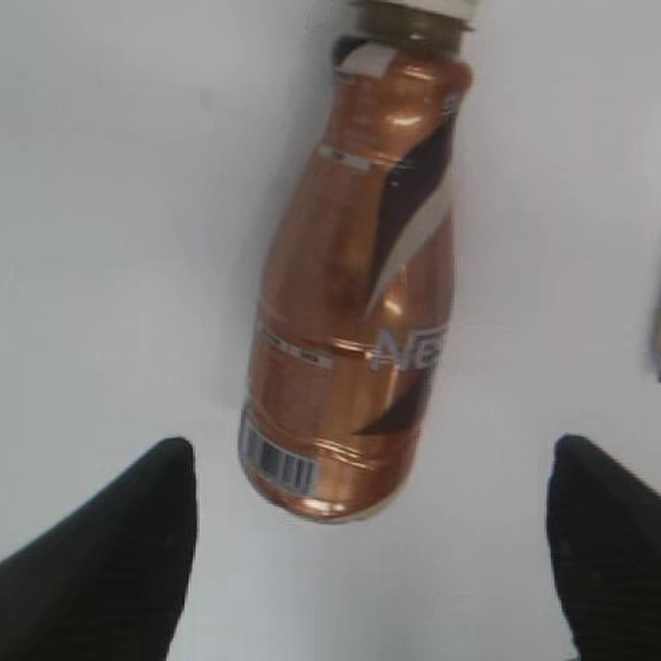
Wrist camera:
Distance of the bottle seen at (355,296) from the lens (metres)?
roughly 0.177 m

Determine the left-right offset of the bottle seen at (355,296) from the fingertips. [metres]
0.004 m left

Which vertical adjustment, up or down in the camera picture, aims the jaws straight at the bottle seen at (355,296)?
up

